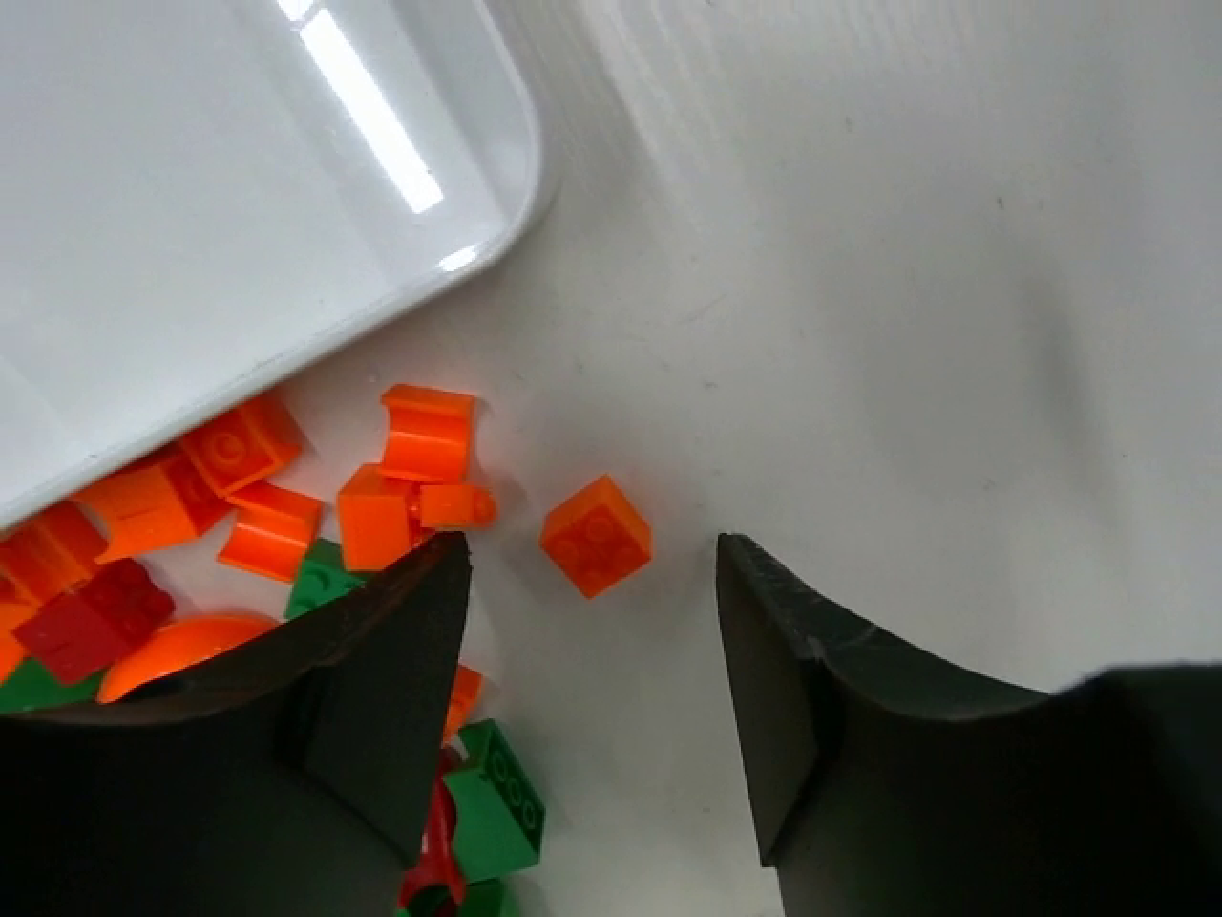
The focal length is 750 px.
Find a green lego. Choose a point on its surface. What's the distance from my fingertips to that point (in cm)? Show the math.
Where the fingertips would meet: at (587, 550), depth: about 14.9 cm
Green lego: at (499, 831), depth: about 16.7 cm
Ahead = object depth - fingertip depth = 16.7 - 14.9 = 1.8 cm
Right of the fingertips: about -2.1 cm
Down from the fingertips: about 6.5 cm
Distance = sqrt(ahead^2 + right^2 + down^2) = sqrt(1.8^2 + (-2.1)^2 + 6.5^2) = 7.1 cm
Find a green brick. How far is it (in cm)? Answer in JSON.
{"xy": [31, 688], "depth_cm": 15.6}
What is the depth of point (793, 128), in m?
0.125
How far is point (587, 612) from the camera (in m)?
0.162
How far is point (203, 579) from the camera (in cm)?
16.1
